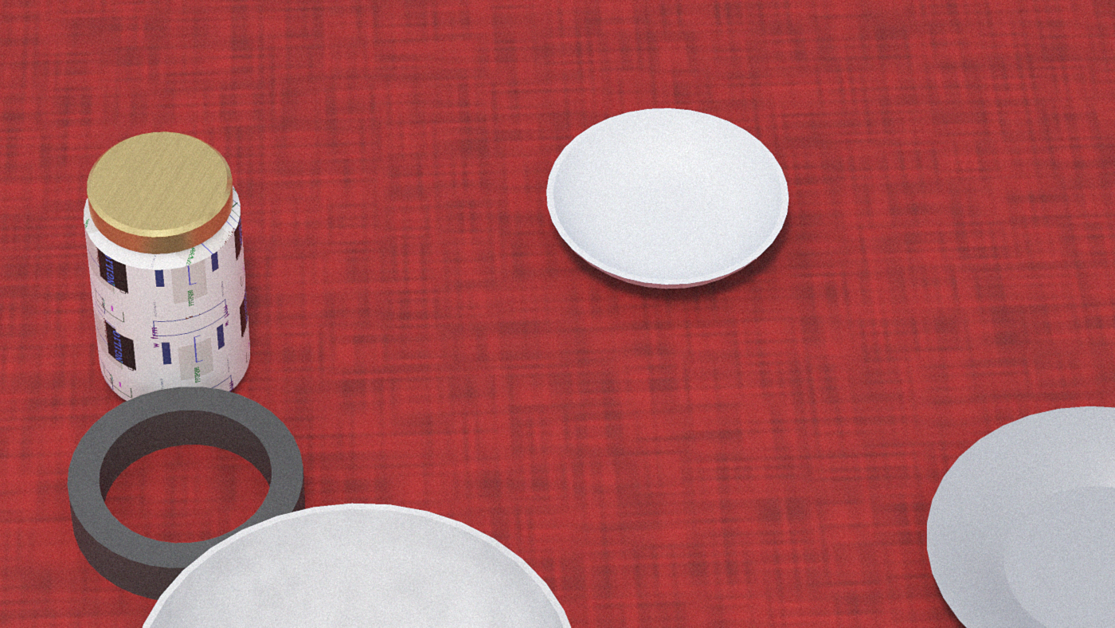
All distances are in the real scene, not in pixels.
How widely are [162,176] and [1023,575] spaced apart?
416 mm

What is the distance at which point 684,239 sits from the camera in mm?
1966

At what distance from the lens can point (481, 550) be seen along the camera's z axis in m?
1.760

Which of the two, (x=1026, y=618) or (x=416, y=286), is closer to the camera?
(x=1026, y=618)

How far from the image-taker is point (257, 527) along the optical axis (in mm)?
1759

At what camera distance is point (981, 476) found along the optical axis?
1858 millimetres

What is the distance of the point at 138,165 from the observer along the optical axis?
1833 millimetres

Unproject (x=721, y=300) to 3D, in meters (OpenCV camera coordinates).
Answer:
(0.076, -0.006, 1.946)

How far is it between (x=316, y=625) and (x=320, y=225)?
0.844ft

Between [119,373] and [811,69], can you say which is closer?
[119,373]

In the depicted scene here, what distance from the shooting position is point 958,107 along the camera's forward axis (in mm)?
2031

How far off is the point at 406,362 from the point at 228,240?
127 mm

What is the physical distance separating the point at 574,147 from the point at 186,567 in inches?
11.96

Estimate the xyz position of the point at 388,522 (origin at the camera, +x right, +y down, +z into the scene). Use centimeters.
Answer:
(-7.2, 8.8, 177.1)

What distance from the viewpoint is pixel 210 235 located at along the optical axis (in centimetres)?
182.1

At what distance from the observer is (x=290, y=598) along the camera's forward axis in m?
1.782
